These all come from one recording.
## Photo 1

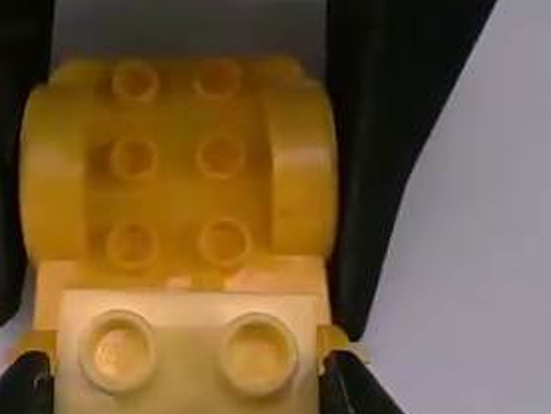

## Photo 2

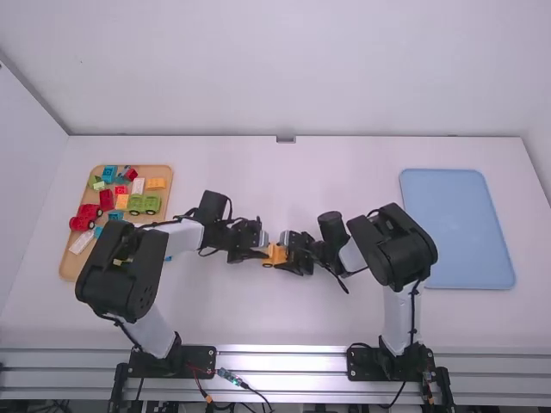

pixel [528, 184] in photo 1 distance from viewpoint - 18 cm
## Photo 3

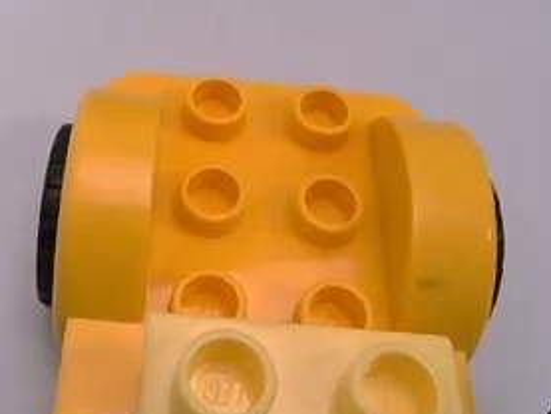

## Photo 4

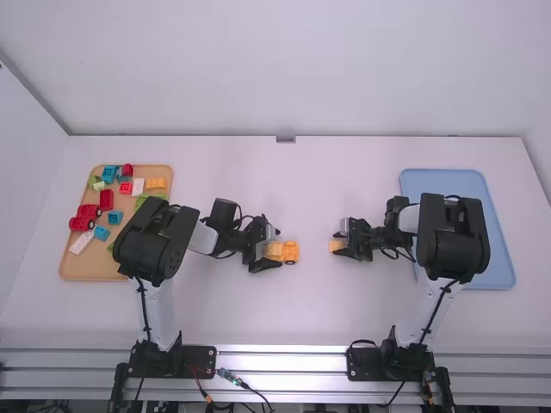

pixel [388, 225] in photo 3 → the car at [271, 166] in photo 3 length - 2 cm
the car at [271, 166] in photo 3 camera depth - 11 cm
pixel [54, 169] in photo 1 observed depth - 13 cm
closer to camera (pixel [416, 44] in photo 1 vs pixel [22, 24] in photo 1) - pixel [416, 44] in photo 1
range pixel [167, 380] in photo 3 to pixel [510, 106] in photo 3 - 11 cm
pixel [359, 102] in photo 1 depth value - 12 cm
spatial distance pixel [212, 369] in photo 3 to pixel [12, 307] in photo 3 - 5 cm
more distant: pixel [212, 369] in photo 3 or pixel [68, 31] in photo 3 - pixel [68, 31] in photo 3
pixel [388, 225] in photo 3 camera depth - 11 cm
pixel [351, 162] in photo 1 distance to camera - 13 cm
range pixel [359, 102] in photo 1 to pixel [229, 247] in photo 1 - 3 cm
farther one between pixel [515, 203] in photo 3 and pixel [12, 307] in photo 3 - pixel [515, 203] in photo 3
